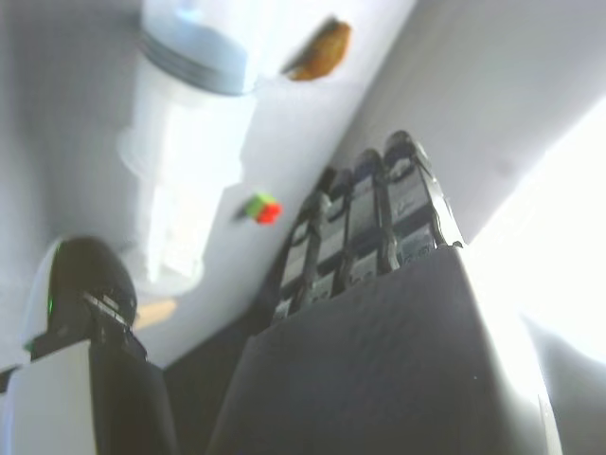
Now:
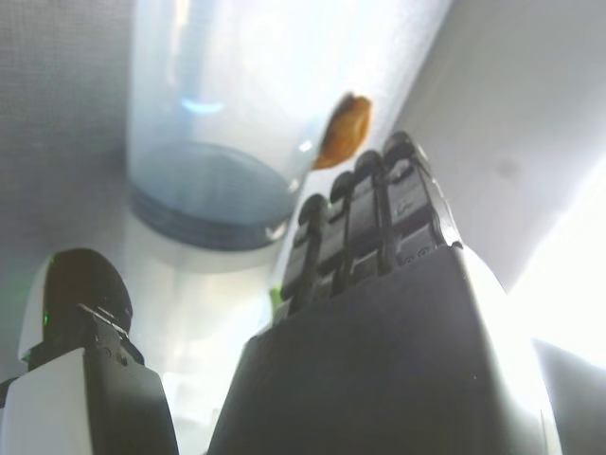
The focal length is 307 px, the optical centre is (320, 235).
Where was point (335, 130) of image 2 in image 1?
[318, 50]
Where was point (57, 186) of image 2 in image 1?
[100, 34]
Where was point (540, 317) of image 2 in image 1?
[495, 270]
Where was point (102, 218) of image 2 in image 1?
[126, 70]
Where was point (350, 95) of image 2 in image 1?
[334, 18]
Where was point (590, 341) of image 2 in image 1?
[535, 298]
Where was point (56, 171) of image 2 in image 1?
[101, 22]
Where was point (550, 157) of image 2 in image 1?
[525, 120]
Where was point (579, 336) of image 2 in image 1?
[527, 292]
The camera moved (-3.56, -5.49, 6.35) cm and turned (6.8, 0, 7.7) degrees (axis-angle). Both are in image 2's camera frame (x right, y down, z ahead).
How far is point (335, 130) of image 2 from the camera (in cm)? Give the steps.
Match in image 1: (318, 50)
Lens distortion: small
Corrected for the turn = (318, 50) rotated by (-6.8, 0, -7.7) degrees = (297, 98)
Parallax in x = 297 − 335 = -38 px
Pixels from centre = 297 − 320 = -23 px
Depth = (focal length × move right − pixels from centre × move ahead) ÷ parallax = (307 × (-3.56) − (-23) × 6.35) ÷ (-38) = (-1092.92 − (-146.05)) ÷ (-38) = -946.87 ÷ (-38) = 24.9 cm
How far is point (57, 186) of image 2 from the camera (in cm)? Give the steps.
Match in image 1: (100, 34)
Lens distortion: small
Corrected for the turn = (100, 34) rotated by (-6.8, 0, -7.7) degrees = (92, 111)
Parallax in y = 111 − 186 = -75 px
Pixels from centre = 111 − 235 = -124 px
Depth = (focal length × move down − pixels from centre × move ahead) ÷ parallax = (307 × (-5.49) − (-124) × 6.35) ÷ (-75) = (-1685.43 − (-787.4)) ÷ (-75) = -898.03 ÷ (-75) = 12.0 cm
